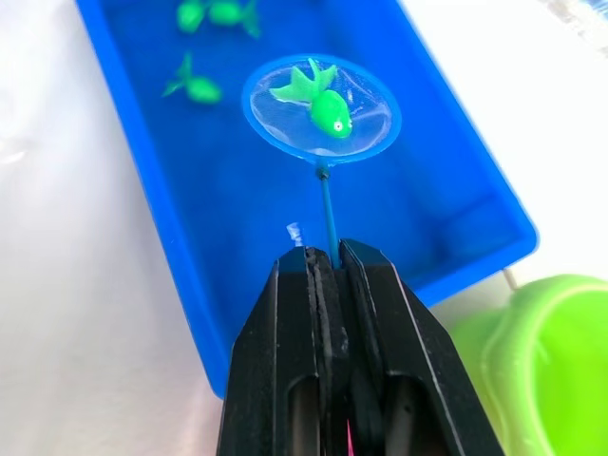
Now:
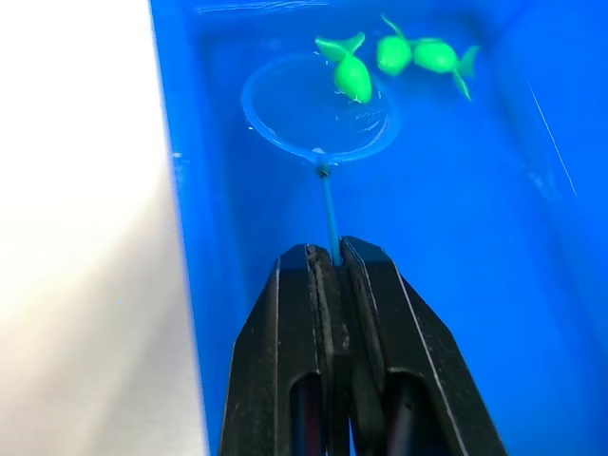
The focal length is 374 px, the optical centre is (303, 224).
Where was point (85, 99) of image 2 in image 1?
[28, 87]
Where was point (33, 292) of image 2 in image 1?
[23, 228]
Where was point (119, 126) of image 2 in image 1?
[61, 104]
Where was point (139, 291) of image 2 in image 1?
[105, 215]
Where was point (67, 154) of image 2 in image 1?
[24, 129]
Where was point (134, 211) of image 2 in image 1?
[88, 162]
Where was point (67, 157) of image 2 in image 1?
[24, 131]
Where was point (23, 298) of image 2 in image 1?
[16, 234]
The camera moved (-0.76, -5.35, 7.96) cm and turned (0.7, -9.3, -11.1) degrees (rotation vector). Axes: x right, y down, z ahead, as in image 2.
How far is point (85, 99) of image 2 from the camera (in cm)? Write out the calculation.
Match in image 1: (28, 87)
Lens distortion: small
Without the rotation = (28, 87) rotated by (-0.7, 9.3, 11.1) degrees = (140, 64)
Parallax in x = 140 - 85 = 55 px
Pixels from centre = 140 - 303 = -163 px
Depth = (focal length * move right - pixels from centre * move ahead) / parallax = (374 * (-0.76) - (-163) * 7.96) / 55 = (-284.24 - (-1297.48)) / 55 = 1013.24 / 55 = 18.4 cm
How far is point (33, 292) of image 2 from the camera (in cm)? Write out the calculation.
Match in image 1: (23, 228)
Lens distortion: small
Without the rotation = (23, 228) rotated by (-0.7, 9.3, 11.1) degrees = (111, 189)
Parallax in y = 189 - 292 = -103 px
Pixels from centre = 189 - 224 = -35 px
Depth = (focal length * move down - pixels from centre * move ahead) / parallax = (374 * (-5.35) - (-35) * 7.96) / (-103) = (-2000.9 - (-278.6)) / (-103) = -1722.3 / (-103) = 16.7 cm
